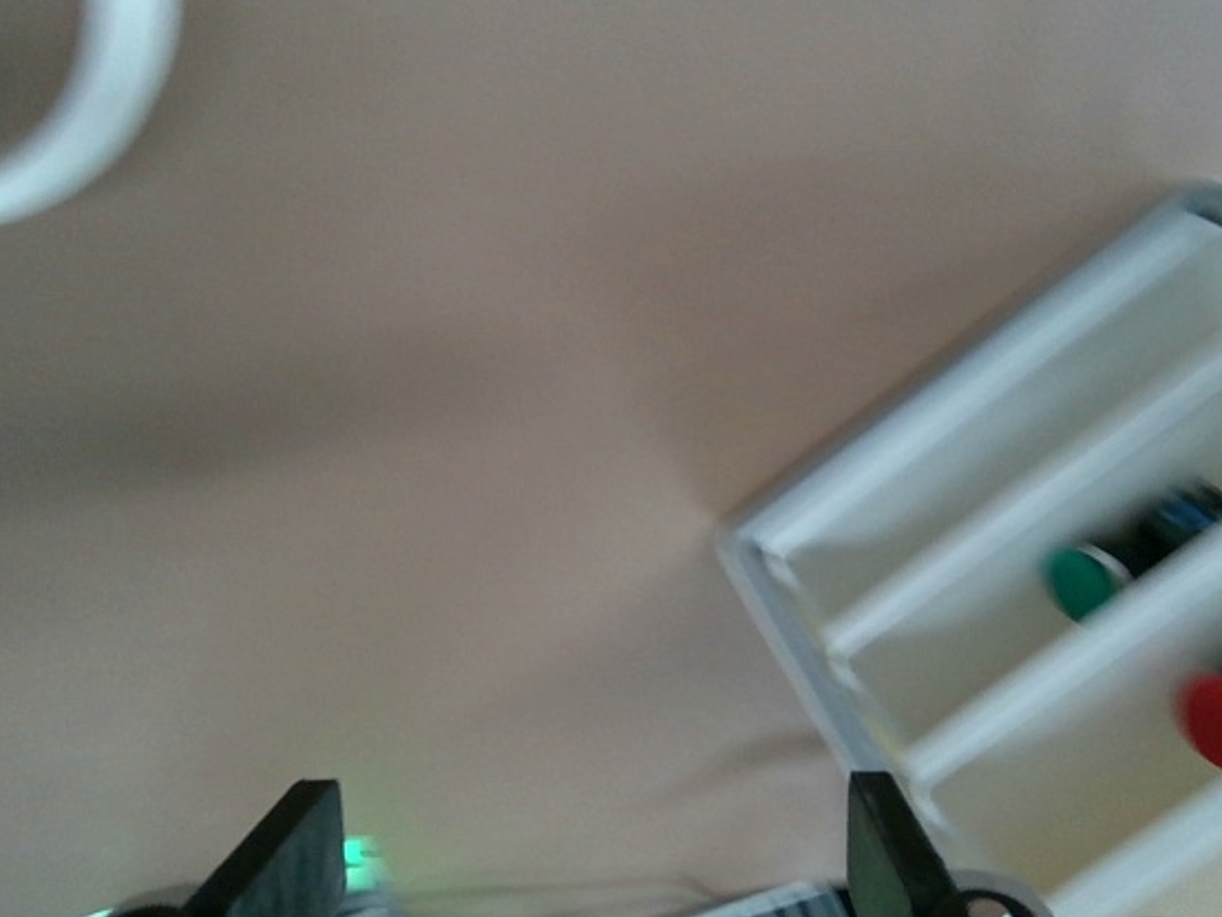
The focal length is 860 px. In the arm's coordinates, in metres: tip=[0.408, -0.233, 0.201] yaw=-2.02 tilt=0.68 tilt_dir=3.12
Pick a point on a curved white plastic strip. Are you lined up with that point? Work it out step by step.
Curved white plastic strip: at (129, 32)
Going straight down, the gripper lands at: (440, 296)
Offset right in the picture ≈ -0.069 m
Offset up in the picture ≈ 0.099 m
Picture right, in the arm's axes = (cos(yaw), sin(yaw)) = (cos(-2.02), sin(-2.02)) = (-0.434, -0.901)
Picture up, in the arm's axes = (-sin(yaw), cos(yaw)) = (0.901, -0.434)
Move = offset right × picture right + offset up × picture up = -0.069 × (-0.434, -0.901) + 0.099 × (0.901, -0.434) = (0.119, 0.019) m
New position = tip + move = (0.408, -0.233) + (0.119, 0.019) = (0.527, -0.214) m
Length of the move = √(0.119² + 0.019²) = 0.121 m
Lined up (within 0.02 m)? 0.121 ≥ 0.02, so no
